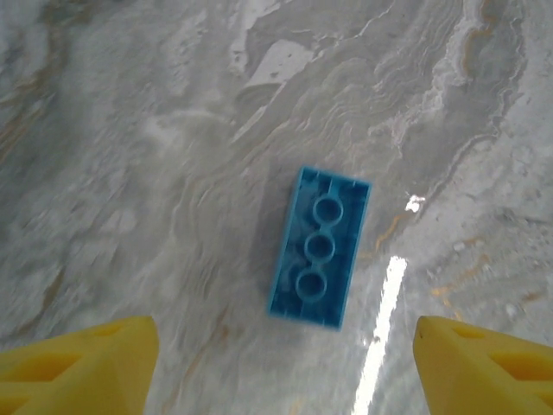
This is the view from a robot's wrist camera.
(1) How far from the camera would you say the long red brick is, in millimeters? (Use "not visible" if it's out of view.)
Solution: not visible
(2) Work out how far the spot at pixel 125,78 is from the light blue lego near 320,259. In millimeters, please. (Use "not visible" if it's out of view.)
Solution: 127
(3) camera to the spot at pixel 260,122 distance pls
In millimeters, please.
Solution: 168
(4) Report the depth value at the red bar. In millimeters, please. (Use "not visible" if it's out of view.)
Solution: not visible
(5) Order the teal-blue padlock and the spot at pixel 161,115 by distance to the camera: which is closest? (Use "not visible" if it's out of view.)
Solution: not visible
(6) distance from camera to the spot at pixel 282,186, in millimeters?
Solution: 166
